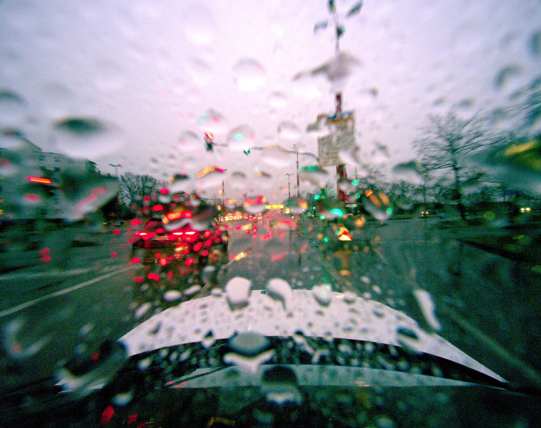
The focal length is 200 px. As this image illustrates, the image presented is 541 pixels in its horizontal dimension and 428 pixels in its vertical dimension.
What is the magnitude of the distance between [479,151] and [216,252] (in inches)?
1340

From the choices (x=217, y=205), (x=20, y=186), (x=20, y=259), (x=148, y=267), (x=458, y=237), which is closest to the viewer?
(x=148, y=267)

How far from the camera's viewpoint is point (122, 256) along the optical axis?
15.9 ft

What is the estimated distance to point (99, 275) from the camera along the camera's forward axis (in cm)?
469

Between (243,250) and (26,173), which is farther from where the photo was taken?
(26,173)

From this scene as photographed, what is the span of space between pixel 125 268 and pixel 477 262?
32.1 ft

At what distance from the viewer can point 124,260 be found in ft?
15.9

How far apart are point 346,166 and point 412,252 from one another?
17.7 feet

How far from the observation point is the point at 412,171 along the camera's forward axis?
29.2 m

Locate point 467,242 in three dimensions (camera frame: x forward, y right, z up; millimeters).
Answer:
(9708, 9258, -1412)

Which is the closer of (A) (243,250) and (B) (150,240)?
(B) (150,240)

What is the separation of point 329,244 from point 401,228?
3.08 m

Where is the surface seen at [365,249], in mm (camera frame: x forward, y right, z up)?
(9031, 4063, -1620)

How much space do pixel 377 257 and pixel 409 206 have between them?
271 feet

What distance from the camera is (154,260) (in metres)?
4.78

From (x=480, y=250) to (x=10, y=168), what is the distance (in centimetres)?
8090

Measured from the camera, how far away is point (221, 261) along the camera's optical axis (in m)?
7.08

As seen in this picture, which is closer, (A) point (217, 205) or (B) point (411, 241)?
(B) point (411, 241)

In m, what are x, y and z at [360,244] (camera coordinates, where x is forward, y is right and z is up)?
(9.17, 3.89, -1.40)

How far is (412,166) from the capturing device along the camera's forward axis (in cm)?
2892

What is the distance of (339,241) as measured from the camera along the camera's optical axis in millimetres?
9431

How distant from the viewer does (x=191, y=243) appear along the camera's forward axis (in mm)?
5045

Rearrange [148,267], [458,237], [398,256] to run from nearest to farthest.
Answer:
1. [148,267]
2. [398,256]
3. [458,237]
